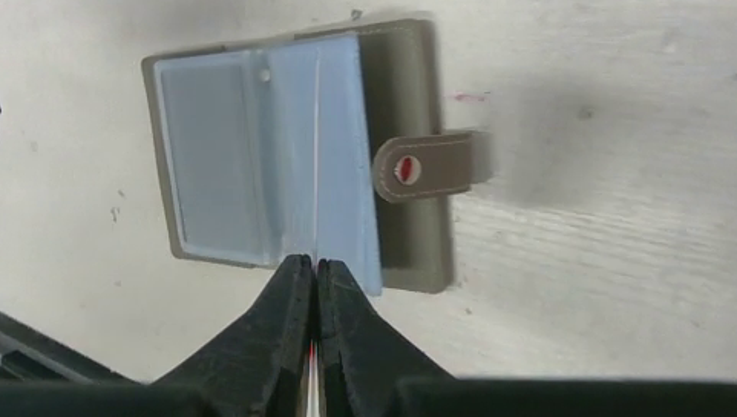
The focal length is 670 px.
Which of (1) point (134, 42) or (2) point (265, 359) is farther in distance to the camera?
(1) point (134, 42)

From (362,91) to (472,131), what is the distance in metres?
0.048

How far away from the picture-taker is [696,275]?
214mm

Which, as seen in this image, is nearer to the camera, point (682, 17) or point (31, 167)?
point (682, 17)

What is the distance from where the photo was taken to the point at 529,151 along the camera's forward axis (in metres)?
0.233

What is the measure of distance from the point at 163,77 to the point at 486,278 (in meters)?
0.186

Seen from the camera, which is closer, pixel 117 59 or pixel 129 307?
pixel 117 59

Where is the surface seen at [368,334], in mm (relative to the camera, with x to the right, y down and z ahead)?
(0, 18, 96)

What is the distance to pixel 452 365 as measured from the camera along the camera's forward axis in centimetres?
27.4

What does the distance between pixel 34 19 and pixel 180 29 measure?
0.126m

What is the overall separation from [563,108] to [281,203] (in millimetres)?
134

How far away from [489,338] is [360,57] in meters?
0.119

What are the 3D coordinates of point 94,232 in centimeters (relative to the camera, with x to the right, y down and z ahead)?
(-16.7, 1.4, 39.4)

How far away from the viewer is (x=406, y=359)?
0.288 feet

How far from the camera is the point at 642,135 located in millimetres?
212

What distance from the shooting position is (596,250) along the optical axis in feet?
0.752

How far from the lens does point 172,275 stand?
0.361m

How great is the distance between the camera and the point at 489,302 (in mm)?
257

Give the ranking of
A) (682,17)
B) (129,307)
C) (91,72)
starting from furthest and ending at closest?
(129,307) → (91,72) → (682,17)

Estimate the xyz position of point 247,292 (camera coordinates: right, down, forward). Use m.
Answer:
(-0.061, 0.042, 0.331)

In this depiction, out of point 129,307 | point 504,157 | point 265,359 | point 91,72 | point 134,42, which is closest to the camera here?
point 265,359

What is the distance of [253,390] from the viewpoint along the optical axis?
75 millimetres

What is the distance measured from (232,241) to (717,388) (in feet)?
0.995
